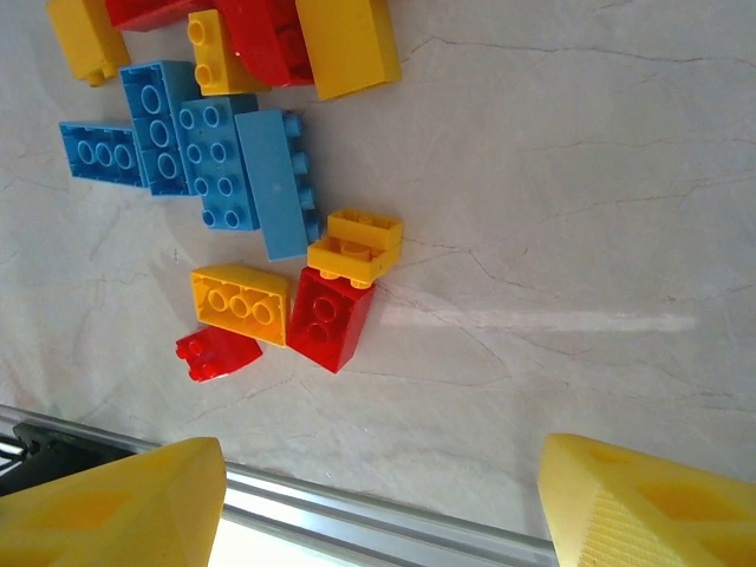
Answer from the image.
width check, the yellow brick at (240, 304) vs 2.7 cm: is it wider yes
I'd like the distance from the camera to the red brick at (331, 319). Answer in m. 0.225 m
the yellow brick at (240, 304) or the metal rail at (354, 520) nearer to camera the yellow brick
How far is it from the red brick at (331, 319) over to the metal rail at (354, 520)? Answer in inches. 6.6 in
